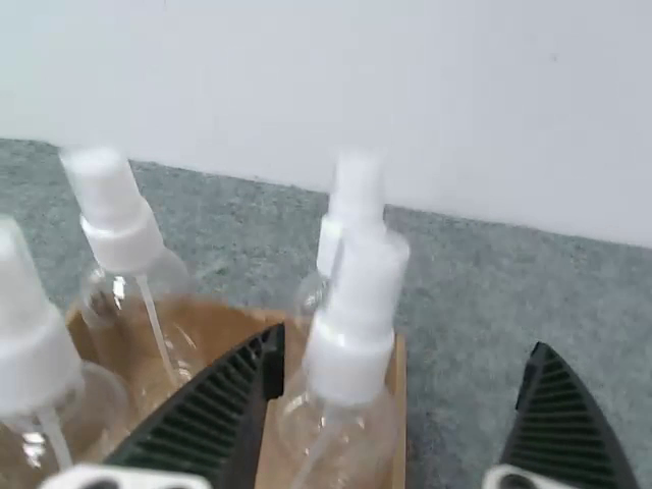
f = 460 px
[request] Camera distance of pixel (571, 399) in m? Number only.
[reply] 0.091
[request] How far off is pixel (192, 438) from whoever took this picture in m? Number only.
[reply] 0.083
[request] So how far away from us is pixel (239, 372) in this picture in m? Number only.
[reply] 0.104
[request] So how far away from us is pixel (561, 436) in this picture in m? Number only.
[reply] 0.083
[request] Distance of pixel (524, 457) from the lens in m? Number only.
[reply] 0.080
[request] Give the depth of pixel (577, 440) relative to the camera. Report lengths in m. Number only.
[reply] 0.082
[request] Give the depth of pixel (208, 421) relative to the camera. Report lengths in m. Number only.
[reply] 0.088
